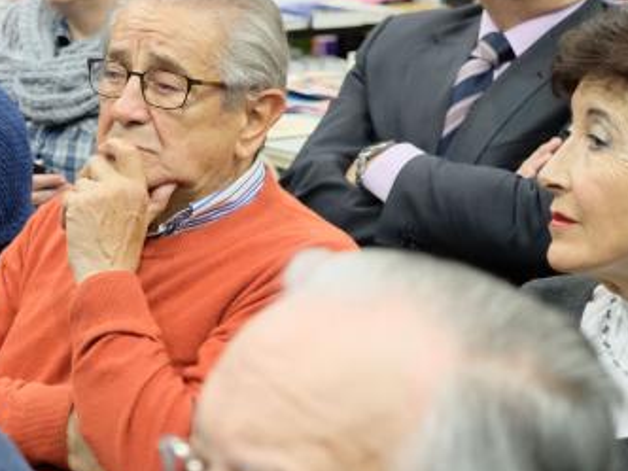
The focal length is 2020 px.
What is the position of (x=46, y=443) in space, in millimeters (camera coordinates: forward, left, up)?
(2354, 313, -243)

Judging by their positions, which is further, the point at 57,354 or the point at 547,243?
the point at 547,243

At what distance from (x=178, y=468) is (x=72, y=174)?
2.37 metres

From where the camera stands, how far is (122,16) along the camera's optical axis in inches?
104

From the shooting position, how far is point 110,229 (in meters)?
2.41

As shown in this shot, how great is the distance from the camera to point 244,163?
2.62m

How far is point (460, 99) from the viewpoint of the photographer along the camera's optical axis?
11.5ft

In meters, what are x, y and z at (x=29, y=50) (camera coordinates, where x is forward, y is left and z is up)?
(4.05, 0.58, 0.38)

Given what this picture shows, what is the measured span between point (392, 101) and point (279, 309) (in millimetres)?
2150

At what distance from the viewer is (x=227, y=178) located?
103 inches

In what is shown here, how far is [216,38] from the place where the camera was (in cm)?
258

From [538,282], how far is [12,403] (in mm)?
717

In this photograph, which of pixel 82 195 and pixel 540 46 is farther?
pixel 540 46

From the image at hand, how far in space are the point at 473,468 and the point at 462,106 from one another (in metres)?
2.18

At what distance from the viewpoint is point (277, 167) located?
3.91m

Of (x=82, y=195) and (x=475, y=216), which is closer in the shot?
(x=82, y=195)

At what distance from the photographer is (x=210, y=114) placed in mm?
2560

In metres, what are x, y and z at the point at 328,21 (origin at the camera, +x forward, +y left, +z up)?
(5.21, -0.04, 0.55)

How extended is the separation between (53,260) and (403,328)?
125 cm

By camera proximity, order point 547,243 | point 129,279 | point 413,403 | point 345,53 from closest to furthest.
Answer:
point 413,403 → point 129,279 → point 547,243 → point 345,53

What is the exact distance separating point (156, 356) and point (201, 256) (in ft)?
0.77

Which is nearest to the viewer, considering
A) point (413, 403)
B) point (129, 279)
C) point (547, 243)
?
point (413, 403)

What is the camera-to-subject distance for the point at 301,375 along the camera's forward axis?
1.37 metres
